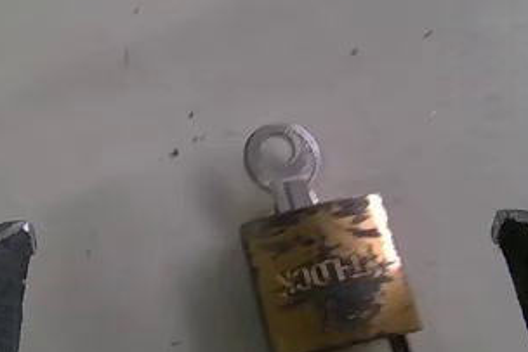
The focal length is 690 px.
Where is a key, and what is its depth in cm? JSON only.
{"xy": [278, 156], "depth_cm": 12.7}
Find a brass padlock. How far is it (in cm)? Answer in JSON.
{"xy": [325, 274], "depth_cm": 10.8}
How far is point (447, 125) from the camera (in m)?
0.129
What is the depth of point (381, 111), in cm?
13.1
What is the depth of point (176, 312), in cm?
12.1
